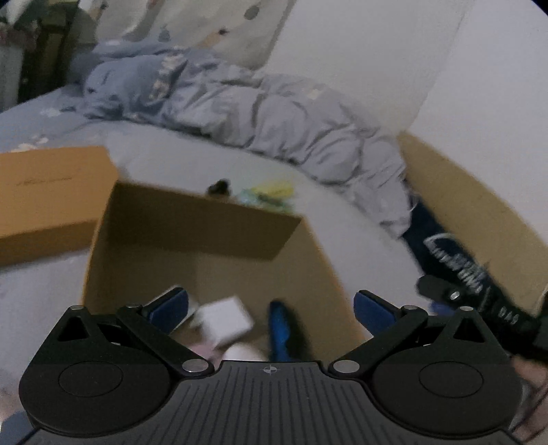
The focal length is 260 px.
At what distance from the camera does the white block-shaped charger appear? 29.8 centimeters
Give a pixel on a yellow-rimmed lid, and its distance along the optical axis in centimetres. Not visible
Which of pixel (97,291) and pixel (248,379) is the camera farther from? Pixel (97,291)
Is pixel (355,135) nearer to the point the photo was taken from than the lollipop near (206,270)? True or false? Can't see any lollipop
